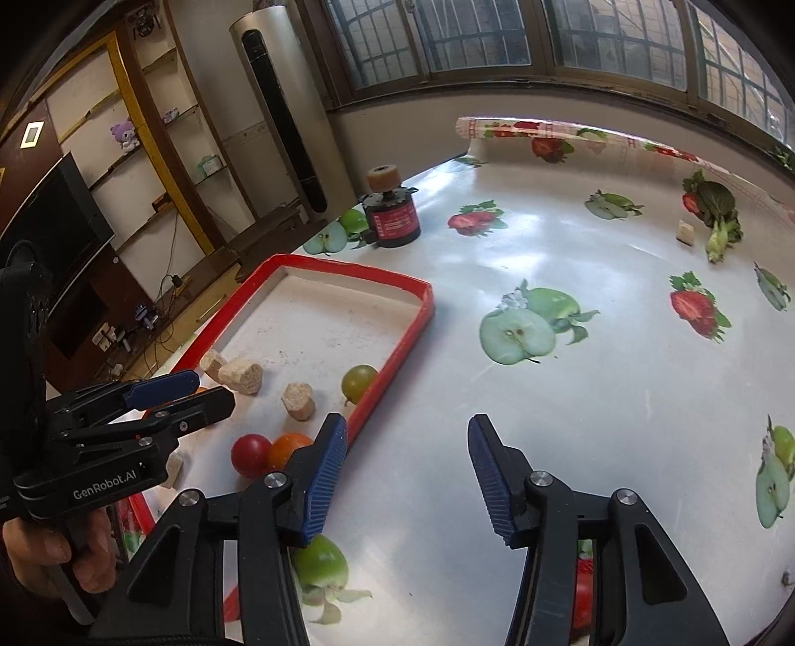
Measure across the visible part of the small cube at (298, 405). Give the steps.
Physical size ≈ 2.9 cm
Endpoints: (294, 382), (302, 421)
Size in pixels = sqrt((302 - 294)^2 + (421 - 382)^2) = 40 px
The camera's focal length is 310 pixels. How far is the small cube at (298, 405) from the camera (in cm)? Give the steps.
Distance = focal length * physical size / size in pixels = 310 * 2.9 / 40 = 22.5 cm
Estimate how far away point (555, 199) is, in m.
0.34
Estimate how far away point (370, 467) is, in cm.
18.5
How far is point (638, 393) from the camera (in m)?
0.16
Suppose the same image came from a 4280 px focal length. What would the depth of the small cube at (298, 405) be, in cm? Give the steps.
Distance = focal length * physical size / size in pixels = 4280 * 2.9 / 40 = 310.3 cm
